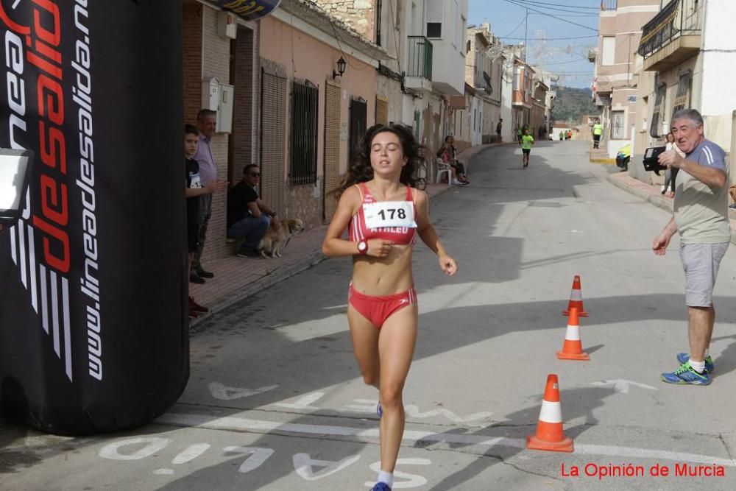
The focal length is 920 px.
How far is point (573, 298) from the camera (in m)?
8.59
